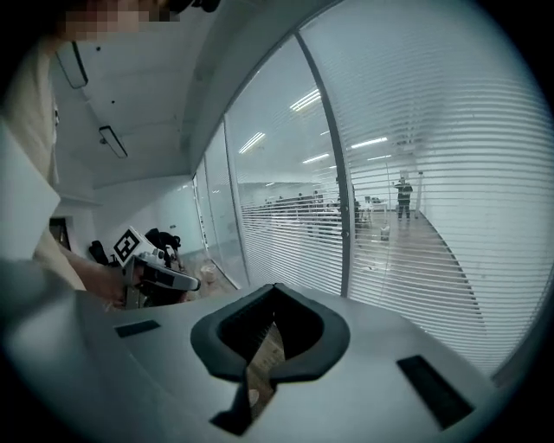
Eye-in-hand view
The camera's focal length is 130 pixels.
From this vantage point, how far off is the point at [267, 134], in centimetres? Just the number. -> 75.5
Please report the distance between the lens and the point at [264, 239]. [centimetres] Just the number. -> 103.7
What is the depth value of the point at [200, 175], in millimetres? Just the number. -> 2467
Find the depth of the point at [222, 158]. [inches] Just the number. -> 53.3
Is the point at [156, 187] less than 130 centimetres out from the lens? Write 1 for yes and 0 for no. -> 0
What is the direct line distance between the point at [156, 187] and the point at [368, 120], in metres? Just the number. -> 4.091
